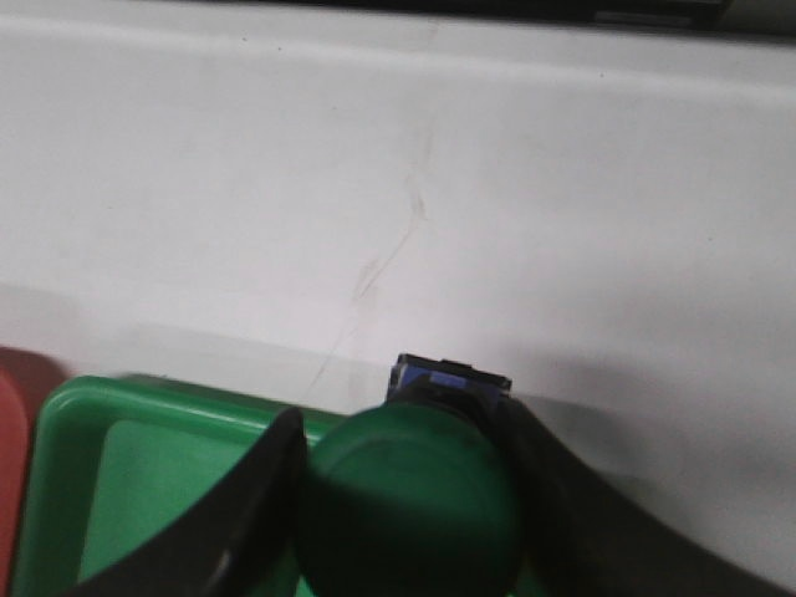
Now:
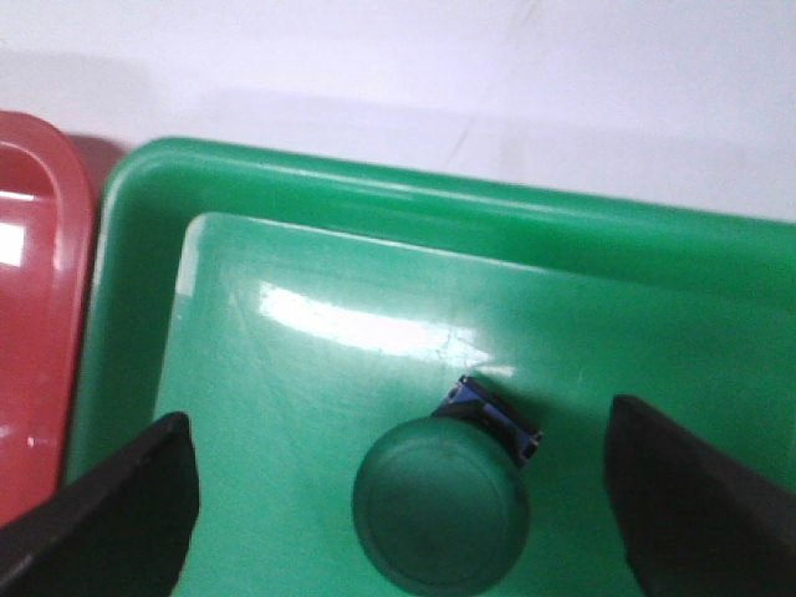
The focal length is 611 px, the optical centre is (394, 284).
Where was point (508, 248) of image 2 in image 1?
hidden
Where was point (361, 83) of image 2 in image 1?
[245, 324]
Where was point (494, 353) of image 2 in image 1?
hidden
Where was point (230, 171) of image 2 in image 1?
[136, 406]
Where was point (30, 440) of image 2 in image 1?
out of view
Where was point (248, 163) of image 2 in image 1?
[149, 402]
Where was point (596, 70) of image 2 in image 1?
[415, 328]
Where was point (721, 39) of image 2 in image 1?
[500, 313]
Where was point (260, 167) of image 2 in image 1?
[159, 405]
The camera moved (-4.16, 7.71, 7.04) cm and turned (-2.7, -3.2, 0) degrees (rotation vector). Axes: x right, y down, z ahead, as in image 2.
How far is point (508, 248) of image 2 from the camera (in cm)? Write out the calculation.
Same point in image 1: hidden, so can't triangulate
Depth by eye ≈ 19.7 cm
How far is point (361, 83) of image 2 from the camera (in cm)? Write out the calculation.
Same point in image 1: (245, 324)
Lens distortion: small
With the camera's turn undone = (245, 324) rotated by (2.7, 3.2, 0) degrees = (281, 295)
Parallax in y = 295 - 83 = 212 px
Pixels from centre = 295 - 284 = 11 px
Depth = (focal length × move down - pixels from centre × move ahead) / parallax = (611 × 7.71 - 11 × 7.04) / 212 = (4710.81 - 77.44) / 212 = 4633.37 / 212 = 21.9 cm
